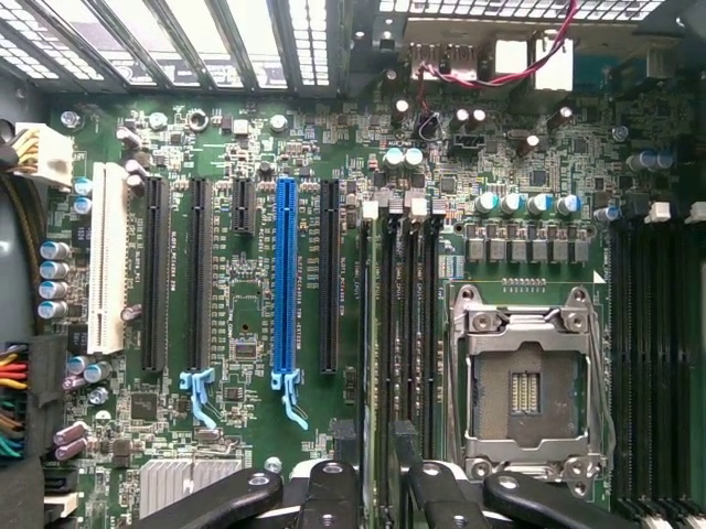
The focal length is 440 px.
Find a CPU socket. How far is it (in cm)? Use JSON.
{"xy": [527, 380], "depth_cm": 21.1}
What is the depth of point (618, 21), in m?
0.183
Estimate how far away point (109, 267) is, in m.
0.196
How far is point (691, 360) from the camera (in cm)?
21.4
